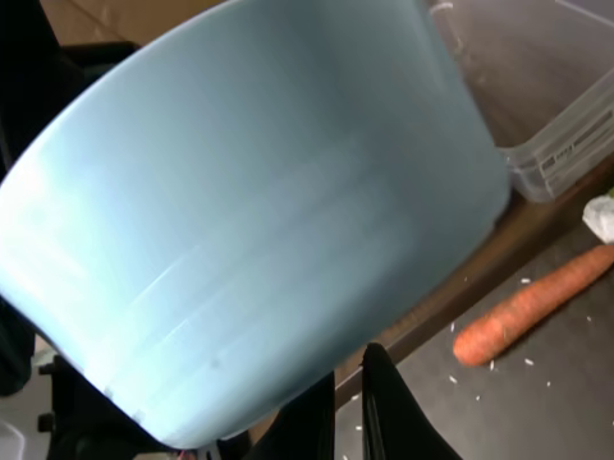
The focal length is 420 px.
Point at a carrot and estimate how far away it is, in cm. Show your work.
Pixel: (488, 336)
Edge pixels: (457, 358), (613, 244)
Apparent span = √((613 − 457)² + (358 − 244)²) = 193 px
Physical span ≈ 13.4 cm
Distance = focal length × physical span / apparent span = 420 × 13.4 / 193 = 29.2 cm
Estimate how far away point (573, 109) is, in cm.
24.9
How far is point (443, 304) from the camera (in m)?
0.348
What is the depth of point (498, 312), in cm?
29.7
